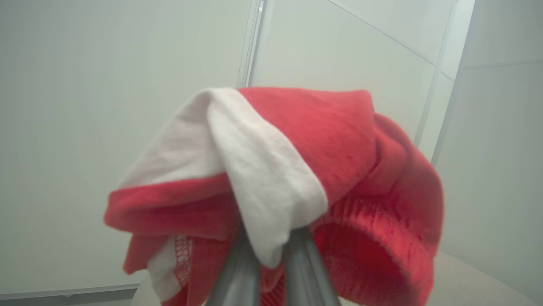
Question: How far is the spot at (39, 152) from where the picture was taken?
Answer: Its depth is about 0.529 meters.

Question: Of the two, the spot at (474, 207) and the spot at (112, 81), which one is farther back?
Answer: The spot at (474, 207), by depth.

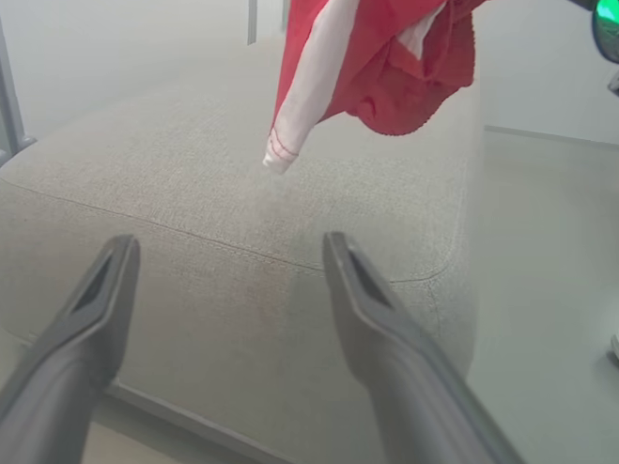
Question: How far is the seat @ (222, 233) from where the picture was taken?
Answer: Its depth is about 0.395 meters.

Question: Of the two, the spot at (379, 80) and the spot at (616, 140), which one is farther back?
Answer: The spot at (616, 140), by depth.

